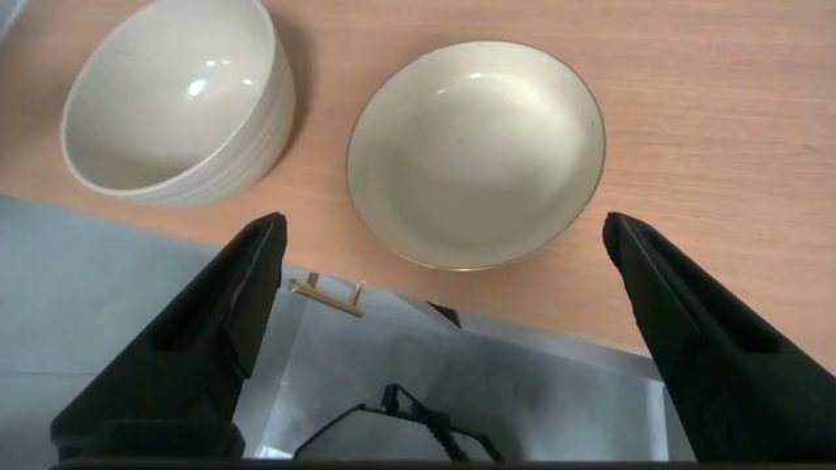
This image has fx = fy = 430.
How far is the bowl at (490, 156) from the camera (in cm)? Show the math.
Physical size: about 15.8 cm
Opposite edges: (348, 156), (604, 156)
Size in pixels = 604 - 348 = 256 px
Distance = focal length * physical size / size in pixels = 430 * 15.8 / 256 = 26.5 cm
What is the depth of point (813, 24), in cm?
26.2
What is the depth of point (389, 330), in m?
1.045
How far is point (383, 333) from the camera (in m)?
1.050
